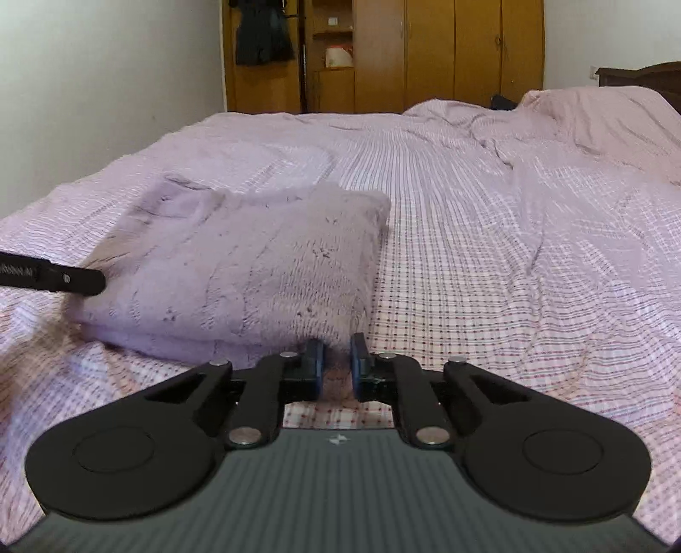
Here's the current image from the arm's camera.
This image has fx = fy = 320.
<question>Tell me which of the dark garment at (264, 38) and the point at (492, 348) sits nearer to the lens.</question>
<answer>the point at (492, 348)</answer>
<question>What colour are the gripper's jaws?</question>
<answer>The gripper's jaws are black.</answer>
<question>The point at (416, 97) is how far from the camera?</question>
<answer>2.3 m</answer>
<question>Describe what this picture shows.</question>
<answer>A black two-jawed gripper is at a folded, pale purple knitted item lying on a bed with a checked cover, with wooden cupboards in the background.</answer>
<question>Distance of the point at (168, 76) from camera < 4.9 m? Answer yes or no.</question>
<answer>yes</answer>
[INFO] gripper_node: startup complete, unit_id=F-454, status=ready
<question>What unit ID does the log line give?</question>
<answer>The unit ID is F-454.</answer>
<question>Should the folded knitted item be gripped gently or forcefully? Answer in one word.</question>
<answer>Gently</answer>
